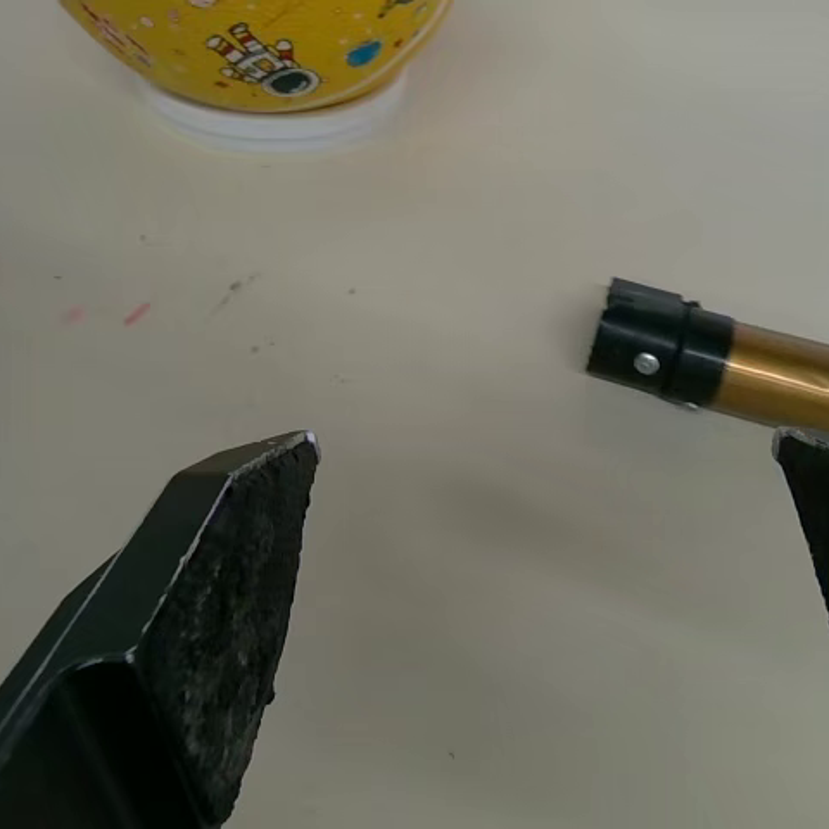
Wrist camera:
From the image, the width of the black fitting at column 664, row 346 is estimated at 38 millimetres.
